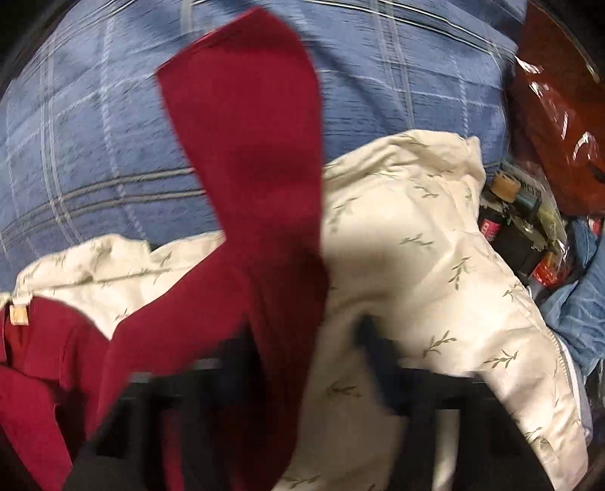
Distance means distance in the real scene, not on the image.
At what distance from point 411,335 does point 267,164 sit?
111 millimetres

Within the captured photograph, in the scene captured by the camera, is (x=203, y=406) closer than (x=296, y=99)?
Yes

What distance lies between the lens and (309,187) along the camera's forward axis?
4.27 inches

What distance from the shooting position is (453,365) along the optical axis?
3.94 inches

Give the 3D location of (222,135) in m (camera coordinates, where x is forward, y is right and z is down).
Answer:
(0.087, -0.037, -0.054)

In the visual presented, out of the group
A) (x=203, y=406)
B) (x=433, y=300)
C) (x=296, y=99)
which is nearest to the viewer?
(x=203, y=406)

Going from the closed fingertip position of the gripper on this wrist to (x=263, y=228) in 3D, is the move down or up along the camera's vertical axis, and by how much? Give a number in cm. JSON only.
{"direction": "up", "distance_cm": 5.0}

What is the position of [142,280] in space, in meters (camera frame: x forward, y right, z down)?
(0.130, -0.112, 0.015)

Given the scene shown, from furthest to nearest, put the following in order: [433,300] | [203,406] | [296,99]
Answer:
1. [433,300]
2. [296,99]
3. [203,406]

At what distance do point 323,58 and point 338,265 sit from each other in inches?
4.33

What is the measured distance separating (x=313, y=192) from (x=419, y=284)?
0.246 ft

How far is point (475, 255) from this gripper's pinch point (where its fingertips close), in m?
0.12

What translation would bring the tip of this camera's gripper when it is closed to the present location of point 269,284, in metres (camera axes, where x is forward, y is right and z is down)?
(-0.025, -0.018, -0.025)

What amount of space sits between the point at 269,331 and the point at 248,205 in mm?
57

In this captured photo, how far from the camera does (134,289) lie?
0.426ft

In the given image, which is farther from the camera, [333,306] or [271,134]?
[333,306]

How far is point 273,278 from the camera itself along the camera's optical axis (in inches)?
4.15

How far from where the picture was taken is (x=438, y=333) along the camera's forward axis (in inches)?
4.30

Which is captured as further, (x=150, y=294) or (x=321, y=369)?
(x=150, y=294)

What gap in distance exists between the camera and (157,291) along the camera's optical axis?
0.13 metres

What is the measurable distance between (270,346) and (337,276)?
4.8cm

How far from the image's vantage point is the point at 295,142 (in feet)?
0.32

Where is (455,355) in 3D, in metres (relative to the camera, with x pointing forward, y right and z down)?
(0.102, 0.083, 0.054)

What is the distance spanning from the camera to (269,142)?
0.304 ft

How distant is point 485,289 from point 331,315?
0.343ft

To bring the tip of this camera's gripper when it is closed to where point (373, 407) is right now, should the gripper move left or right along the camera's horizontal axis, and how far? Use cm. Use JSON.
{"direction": "right", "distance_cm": 3.2}

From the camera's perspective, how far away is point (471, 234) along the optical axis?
0.14 m
